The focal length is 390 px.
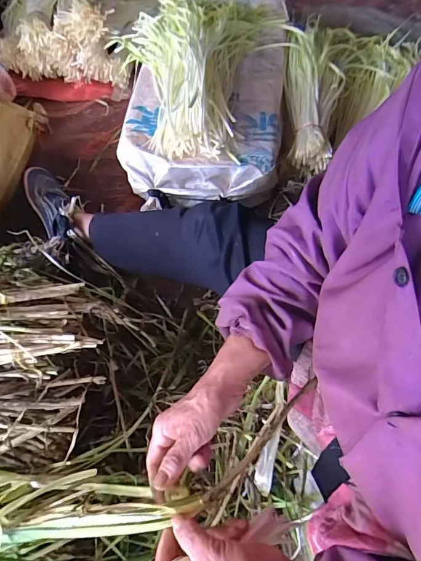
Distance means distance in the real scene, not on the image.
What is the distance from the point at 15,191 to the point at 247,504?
2.775ft

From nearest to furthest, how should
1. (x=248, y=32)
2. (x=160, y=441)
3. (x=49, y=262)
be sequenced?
1. (x=160, y=441)
2. (x=49, y=262)
3. (x=248, y=32)

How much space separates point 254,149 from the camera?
0.809 meters

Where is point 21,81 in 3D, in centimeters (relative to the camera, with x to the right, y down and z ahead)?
(-56.9, -59.8, 116.3)

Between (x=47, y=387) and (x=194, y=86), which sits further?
(x=194, y=86)

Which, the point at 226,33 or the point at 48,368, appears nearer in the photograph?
the point at 48,368

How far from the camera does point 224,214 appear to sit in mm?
584

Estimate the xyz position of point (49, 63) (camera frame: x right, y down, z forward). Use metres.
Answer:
(-0.483, -0.651, 1.162)

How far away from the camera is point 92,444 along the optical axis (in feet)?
1.719

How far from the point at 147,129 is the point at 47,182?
0.249 m

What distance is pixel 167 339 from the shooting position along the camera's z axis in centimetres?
72.9

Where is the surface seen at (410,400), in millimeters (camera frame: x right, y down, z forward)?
(122, 74, 237)

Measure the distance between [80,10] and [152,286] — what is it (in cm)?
80.5

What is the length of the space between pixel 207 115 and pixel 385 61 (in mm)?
589

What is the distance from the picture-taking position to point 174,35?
0.882 meters

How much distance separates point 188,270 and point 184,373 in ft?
0.533

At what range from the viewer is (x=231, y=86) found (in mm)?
887

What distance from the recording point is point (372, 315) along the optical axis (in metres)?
0.269

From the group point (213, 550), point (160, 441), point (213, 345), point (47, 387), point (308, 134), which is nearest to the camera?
point (213, 550)

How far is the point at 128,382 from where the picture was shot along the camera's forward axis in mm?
600

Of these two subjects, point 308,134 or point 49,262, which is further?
point 308,134

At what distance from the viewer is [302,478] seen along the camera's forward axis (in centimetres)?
48.5

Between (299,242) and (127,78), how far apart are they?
1008 millimetres
